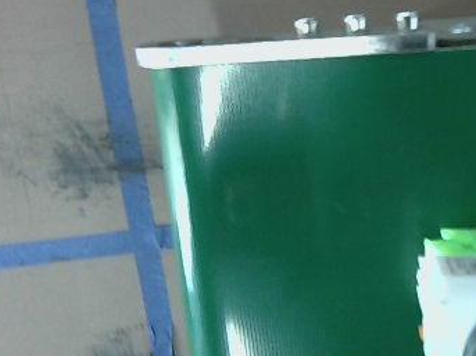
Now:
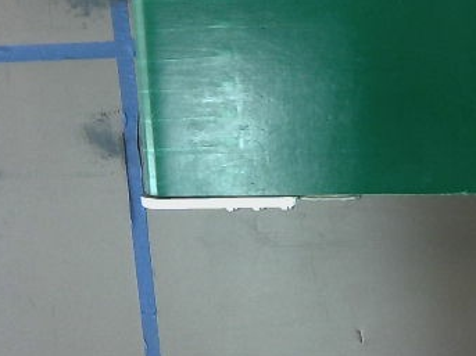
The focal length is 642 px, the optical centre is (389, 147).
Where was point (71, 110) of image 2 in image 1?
[71, 329]
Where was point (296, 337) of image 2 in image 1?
out of view
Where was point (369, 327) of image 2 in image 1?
out of view
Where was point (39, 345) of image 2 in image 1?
out of view
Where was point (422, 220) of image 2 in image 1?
out of view
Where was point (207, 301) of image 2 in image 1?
out of view
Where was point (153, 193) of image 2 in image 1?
out of view
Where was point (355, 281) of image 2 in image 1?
out of view
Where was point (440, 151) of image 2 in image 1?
out of view
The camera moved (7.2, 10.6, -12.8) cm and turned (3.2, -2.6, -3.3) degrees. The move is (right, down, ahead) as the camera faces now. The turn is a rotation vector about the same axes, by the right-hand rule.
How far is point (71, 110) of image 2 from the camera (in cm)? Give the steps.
Match in image 1: (71, 329)
Lens distortion: small
Without the rotation = (71, 329) rotated by (-3.2, 2.6, 3.3) degrees = (91, 346)
Shift in y = 346 - 110 = 236 px
Pixels from centre = 346 - 147 = 199 px
Depth = (focal length * move down - pixels from centre * move ahead) / shift = (642 * 10.6 - 199 * (-12.8)) / 236 = (6805.2 - (-2547.2)) / 236 = 9352.4 / 236 = 39.6 cm
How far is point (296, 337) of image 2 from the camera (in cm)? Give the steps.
Match in image 1: out of view, so can't triangulate
Depth: about 43.2 cm
